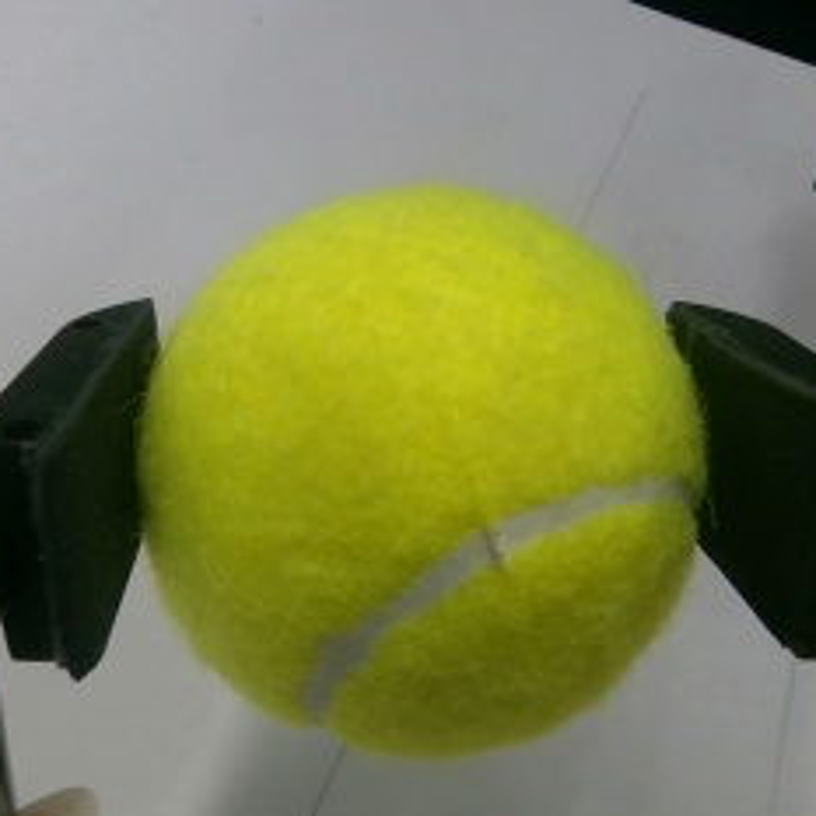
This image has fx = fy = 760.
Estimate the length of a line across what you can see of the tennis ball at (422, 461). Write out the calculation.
Actual size: about 5.3 cm
Endpoints: (422, 187), (422, 754)
Size in the image = 754 - 187 = 567 px
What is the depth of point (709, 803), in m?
0.167
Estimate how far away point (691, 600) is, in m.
0.192
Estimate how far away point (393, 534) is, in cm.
5.7
